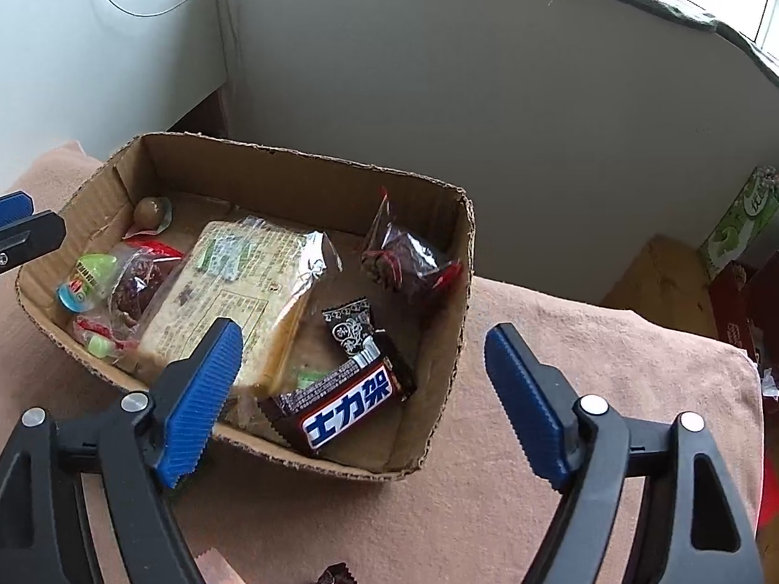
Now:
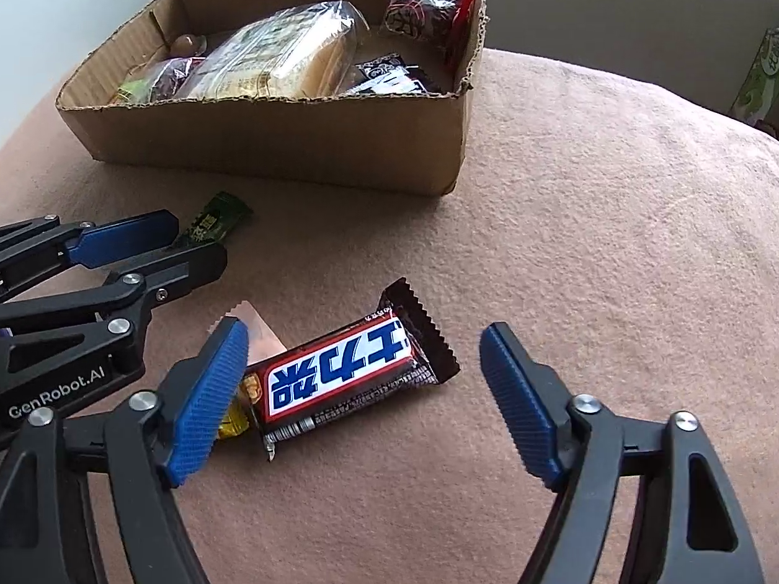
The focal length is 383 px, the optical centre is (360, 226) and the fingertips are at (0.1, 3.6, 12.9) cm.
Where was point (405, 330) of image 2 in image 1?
out of view
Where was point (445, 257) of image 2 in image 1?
[382, 534]
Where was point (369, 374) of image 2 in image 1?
out of view
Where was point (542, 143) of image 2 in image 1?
[494, 418]
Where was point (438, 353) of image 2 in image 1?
out of view
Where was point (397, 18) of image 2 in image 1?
[372, 270]
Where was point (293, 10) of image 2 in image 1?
[264, 225]
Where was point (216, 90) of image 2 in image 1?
[178, 338]
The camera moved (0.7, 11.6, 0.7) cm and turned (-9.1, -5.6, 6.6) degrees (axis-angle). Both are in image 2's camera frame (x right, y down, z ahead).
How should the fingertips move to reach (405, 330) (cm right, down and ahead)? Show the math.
In image 1: out of view, so can't triangulate
Depth ≈ 13.2 cm
Right of the camera = (x − centre x) × depth ÷ focal length = (405 − 360) × 13.2 ÷ 383 = 1.6 cm
Down from the camera = (y − centre y) × depth ÷ focal length = (330 − 226) × 13.2 ÷ 383 = 3.6 cm
From the fingertips = (right, down, depth) − fingertips = (1.6, 3.6, 13.2) − (0.1, 3.6, 12.9) = (1.5, 0.0, 0.3) cm
Between the fingers? yes
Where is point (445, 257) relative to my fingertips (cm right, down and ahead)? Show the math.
In image 1: (382, 534)
Lens distortion: too large to triangulate
Depth ≈ 16.2 cm
Right of the camera = (x − centre x) × depth ÷ focal length = (445 − 360) × 16.2 ÷ 383 = 3.6 cm
Down from the camera = (y − centre y) × depth ÷ focal length = (257 − 226) × 16.2 ÷ 383 = 1.3 cm
From the fingertips = (right, down, depth) − fingertips = (3.6, 1.3, 16.2) − (0.1, 3.6, 12.9) = (3.5, -2.3, 3.3) cm
Between the fingers? no
